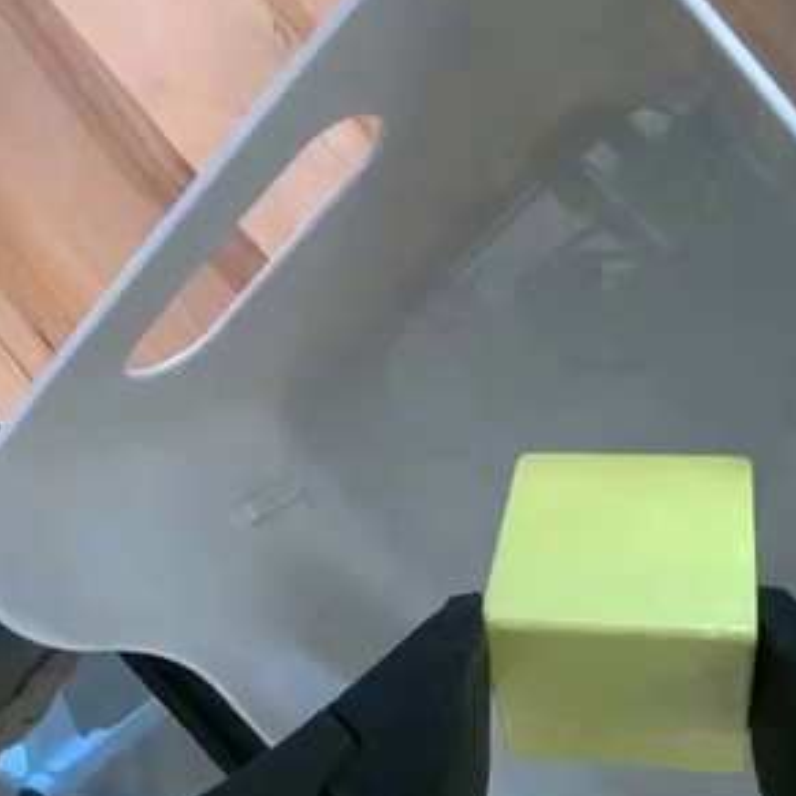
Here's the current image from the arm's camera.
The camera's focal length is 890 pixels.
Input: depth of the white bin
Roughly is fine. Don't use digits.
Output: twenty-one centimetres
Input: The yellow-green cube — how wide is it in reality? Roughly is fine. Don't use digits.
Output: three centimetres
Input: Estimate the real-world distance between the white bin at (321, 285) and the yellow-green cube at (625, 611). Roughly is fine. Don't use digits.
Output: fourteen centimetres
